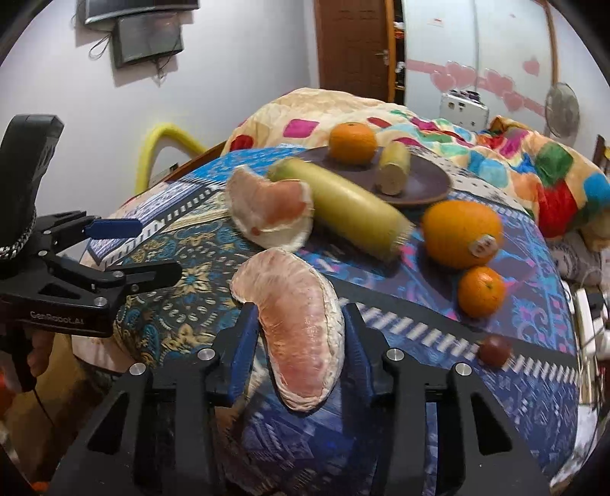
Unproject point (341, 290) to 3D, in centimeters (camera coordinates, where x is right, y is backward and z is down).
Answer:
(2.6, -14.2, 2.3)

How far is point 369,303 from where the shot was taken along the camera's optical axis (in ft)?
0.436

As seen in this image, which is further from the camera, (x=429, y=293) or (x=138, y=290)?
(x=429, y=293)

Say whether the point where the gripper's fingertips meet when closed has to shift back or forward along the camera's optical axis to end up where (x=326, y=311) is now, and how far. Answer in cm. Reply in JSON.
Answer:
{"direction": "back", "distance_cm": 2.6}

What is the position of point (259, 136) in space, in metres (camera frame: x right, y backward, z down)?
(-0.119, -0.661, -0.361)

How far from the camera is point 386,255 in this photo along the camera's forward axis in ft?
0.468

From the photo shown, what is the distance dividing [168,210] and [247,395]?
231 millimetres

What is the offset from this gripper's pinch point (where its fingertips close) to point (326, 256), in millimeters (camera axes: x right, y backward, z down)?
(19, -38, -34)

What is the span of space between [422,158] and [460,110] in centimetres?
149.6

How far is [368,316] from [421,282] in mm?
49

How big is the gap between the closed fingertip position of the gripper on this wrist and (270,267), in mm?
33

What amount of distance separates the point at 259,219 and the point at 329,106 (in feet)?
2.291

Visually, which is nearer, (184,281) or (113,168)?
(184,281)

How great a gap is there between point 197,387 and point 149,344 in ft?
0.277

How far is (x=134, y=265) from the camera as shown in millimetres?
115

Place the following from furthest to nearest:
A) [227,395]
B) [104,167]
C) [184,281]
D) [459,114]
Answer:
[459,114] → [104,167] → [184,281] → [227,395]

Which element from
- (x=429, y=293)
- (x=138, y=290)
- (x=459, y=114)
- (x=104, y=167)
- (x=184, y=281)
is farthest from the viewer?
(x=459, y=114)

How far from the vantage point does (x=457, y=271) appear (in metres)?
0.145

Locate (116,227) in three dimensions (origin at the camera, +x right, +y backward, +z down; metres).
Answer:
(-0.159, -0.161, -0.023)

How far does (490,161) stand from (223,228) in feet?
2.090

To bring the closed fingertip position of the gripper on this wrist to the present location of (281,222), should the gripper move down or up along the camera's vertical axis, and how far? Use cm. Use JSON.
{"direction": "up", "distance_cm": 5.6}

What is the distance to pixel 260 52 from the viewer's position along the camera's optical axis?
1.403 meters

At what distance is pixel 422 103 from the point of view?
1.452 m

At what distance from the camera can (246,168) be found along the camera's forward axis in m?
0.191

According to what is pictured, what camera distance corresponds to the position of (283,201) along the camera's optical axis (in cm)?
14.7

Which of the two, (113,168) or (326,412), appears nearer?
(326,412)

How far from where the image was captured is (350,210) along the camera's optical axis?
148 millimetres
